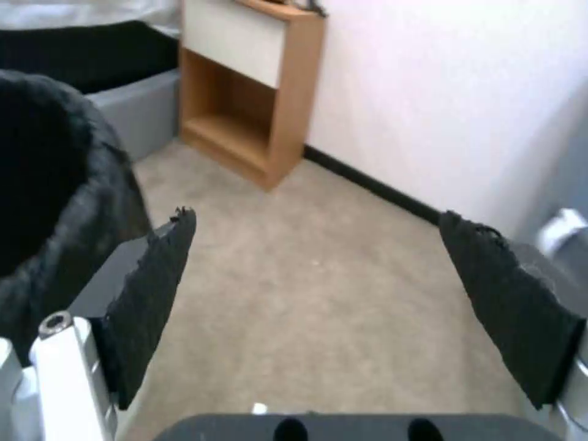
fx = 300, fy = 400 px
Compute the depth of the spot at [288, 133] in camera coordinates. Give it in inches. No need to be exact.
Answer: 43
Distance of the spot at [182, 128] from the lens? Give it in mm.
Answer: 1131
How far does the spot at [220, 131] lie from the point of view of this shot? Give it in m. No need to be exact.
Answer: 1.14
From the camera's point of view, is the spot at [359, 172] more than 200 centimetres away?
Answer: No
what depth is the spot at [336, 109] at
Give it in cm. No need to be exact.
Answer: 120
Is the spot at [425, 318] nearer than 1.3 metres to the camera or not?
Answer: Yes
